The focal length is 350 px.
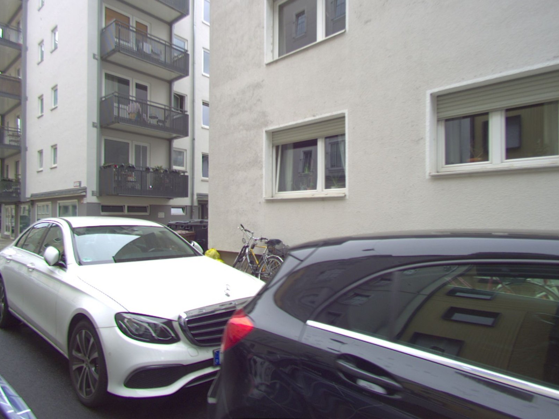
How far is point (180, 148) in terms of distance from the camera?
17.3 meters

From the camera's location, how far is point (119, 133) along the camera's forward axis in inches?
588

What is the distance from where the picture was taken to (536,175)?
4.34m

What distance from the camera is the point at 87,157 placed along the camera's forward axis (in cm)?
1391

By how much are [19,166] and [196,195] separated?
12.1 meters

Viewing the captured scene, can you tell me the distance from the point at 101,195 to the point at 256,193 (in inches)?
365

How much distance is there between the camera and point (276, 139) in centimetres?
743

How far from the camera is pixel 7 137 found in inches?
862

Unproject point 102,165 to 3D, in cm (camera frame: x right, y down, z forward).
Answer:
(-743, -178, 1442)

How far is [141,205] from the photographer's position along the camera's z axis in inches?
619

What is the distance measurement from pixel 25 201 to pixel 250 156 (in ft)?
58.3

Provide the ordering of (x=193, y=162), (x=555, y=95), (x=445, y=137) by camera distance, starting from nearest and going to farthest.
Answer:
(x=555, y=95), (x=445, y=137), (x=193, y=162)

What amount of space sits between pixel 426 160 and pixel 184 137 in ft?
42.3

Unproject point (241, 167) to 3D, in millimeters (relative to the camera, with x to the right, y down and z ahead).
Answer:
(-866, -931, 7857)

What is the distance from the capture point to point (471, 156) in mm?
5204

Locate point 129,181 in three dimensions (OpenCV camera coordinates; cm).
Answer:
(-603, -108, 1382)

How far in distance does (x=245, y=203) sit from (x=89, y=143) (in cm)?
964

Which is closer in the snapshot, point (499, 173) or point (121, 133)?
point (499, 173)

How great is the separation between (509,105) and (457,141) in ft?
2.73

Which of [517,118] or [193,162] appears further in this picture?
[193,162]

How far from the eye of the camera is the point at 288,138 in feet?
23.6

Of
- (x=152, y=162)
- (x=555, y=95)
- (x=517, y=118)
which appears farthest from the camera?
(x=152, y=162)
